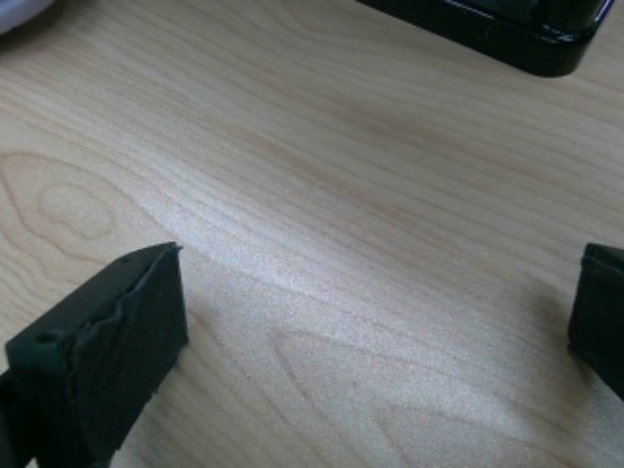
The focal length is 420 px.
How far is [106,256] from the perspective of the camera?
4.35 inches

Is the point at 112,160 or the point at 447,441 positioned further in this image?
the point at 112,160

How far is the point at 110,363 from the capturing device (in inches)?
2.52

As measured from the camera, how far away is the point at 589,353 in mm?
83

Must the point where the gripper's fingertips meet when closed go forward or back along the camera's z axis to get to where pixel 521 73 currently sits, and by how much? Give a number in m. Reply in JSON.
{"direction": "forward", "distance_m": 0.020}

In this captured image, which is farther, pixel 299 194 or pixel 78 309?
pixel 299 194

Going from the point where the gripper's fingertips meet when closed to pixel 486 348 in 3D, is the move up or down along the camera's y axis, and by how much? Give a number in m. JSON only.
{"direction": "down", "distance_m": 0.017}

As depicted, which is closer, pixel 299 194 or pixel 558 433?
pixel 558 433

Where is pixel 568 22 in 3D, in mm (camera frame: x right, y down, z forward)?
(76, -63, 120)

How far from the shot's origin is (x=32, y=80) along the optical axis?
0.142 meters

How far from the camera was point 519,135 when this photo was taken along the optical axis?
12.0 cm

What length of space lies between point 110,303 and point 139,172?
0.065 metres

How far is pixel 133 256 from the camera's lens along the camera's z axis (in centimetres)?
8.0

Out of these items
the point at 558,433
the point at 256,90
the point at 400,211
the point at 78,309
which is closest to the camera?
the point at 78,309

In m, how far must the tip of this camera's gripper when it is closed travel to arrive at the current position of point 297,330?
0.027

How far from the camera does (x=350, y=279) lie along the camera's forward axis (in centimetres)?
10.3

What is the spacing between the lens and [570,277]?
0.099 meters

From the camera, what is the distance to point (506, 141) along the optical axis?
12.0 cm

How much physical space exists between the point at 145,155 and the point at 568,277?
118 millimetres

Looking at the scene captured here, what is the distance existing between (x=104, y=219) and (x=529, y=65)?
5.31 inches

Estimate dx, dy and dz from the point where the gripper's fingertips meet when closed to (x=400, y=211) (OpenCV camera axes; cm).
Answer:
(0.7, -1.4, -0.1)

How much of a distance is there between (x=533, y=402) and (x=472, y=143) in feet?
0.231

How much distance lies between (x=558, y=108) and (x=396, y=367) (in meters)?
0.094

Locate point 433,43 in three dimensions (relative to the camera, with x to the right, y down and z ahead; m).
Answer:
(0.041, -0.064, 0.140)

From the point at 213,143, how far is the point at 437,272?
73mm

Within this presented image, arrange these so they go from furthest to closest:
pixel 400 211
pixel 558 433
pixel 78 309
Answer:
pixel 400 211 > pixel 558 433 > pixel 78 309

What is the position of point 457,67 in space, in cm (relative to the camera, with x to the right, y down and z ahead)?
(4.7, -5.4, 13.4)
